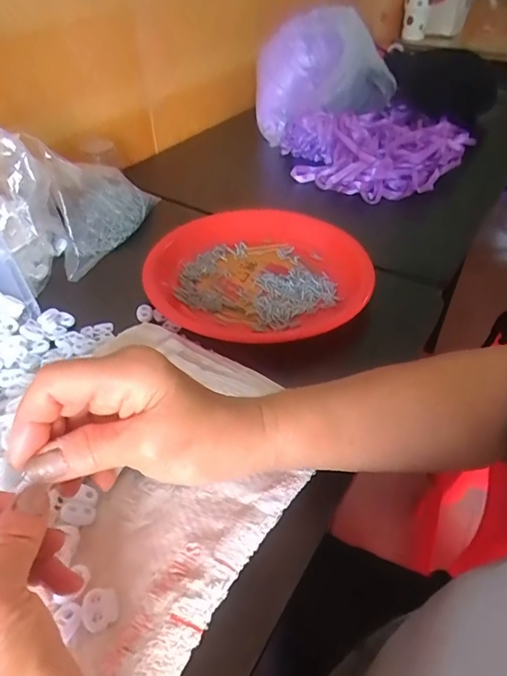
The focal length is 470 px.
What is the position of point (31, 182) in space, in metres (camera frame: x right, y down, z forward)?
(-0.204, -0.143, 0.436)

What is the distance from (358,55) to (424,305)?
0.414 m

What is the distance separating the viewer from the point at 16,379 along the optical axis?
389 millimetres

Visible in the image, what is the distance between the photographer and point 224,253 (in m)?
0.544

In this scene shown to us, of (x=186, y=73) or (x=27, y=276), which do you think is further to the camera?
(x=186, y=73)

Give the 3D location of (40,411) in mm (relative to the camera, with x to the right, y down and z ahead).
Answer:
(-104, 36, 232)

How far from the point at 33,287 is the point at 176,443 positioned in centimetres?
34.3

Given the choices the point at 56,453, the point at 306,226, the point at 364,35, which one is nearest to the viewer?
the point at 56,453

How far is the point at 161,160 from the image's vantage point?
80.3 centimetres

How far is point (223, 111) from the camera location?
0.880m

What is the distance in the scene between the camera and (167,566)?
283mm

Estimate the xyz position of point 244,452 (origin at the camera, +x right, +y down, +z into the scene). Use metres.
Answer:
(-0.005, 0.063, 0.262)

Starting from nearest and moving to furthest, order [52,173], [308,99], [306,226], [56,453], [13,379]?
[56,453], [13,379], [52,173], [306,226], [308,99]

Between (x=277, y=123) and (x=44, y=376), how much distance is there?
682mm

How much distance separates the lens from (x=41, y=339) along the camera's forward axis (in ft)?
1.417

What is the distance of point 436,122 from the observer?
77.0 centimetres

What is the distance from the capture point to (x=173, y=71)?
32.55 inches

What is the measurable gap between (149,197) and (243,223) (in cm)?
13.4

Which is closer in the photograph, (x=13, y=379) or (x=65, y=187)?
(x=13, y=379)

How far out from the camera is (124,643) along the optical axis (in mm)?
252

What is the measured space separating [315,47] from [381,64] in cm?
11.5

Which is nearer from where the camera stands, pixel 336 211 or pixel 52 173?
pixel 52 173

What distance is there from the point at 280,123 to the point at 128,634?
74.2 cm
